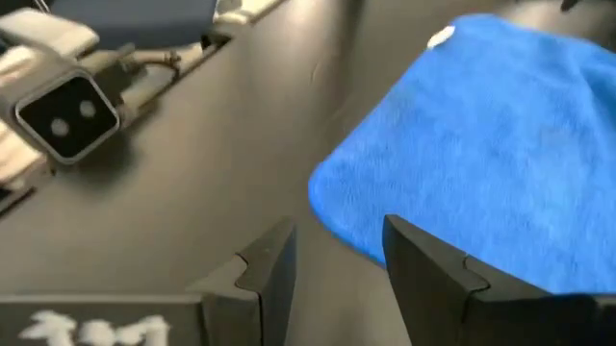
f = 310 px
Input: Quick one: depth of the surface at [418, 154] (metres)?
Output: 0.197 metres
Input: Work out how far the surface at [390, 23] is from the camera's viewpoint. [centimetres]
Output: 29.4 centimetres
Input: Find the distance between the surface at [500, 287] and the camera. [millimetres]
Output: 59 millimetres
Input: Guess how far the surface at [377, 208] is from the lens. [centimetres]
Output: 17.3 centimetres
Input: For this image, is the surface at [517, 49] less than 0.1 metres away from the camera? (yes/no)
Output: no
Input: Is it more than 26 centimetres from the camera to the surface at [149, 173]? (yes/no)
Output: no
